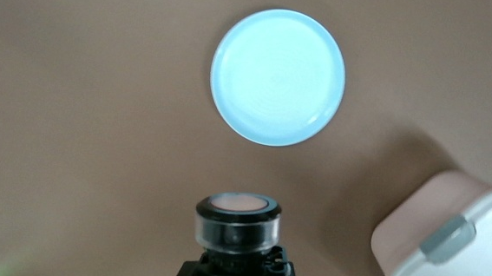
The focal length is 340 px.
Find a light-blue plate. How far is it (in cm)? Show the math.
Pixel: (277, 70)
Opposite edges: (278, 9), (278, 145)
Span in pixels = 145 - 9 = 136 px
Actual span ≈ 18.5 cm
Depth = focal length × actual span / span in pixels = 340 × 18.5 / 136 = 46.2 cm
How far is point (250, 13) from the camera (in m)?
0.455
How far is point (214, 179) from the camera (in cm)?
53.1
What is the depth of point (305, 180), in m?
0.540
